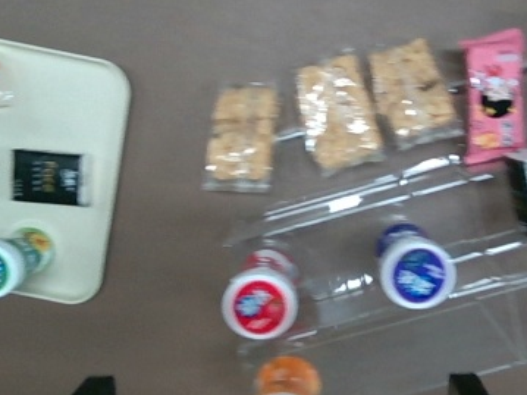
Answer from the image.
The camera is 59.9 cm above the table.
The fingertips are 45.3 cm off the table.
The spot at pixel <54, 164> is 2.8 cm above the table.
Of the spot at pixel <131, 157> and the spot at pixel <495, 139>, the spot at pixel <495, 139> is higher.
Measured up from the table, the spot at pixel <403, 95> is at 4.1 cm.
